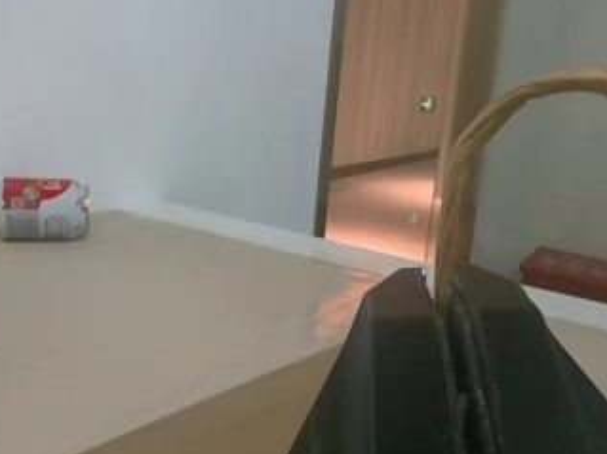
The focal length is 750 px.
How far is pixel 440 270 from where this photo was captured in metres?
0.087

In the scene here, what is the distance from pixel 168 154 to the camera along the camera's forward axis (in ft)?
3.279

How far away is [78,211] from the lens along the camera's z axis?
0.796m

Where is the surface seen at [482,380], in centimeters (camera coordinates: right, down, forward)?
(1.6, 1.4, 6.6)

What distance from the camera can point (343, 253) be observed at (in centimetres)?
86.4

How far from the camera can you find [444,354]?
0.235 feet

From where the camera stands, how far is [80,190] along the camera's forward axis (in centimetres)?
80.8

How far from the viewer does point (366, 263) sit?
84.2cm

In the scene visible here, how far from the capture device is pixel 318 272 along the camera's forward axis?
0.798 m

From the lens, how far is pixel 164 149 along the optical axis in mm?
990

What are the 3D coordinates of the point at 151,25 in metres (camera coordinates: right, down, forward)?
(-0.183, -0.246, 0.933)

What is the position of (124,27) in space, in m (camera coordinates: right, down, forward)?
(-0.207, -0.234, 0.900)
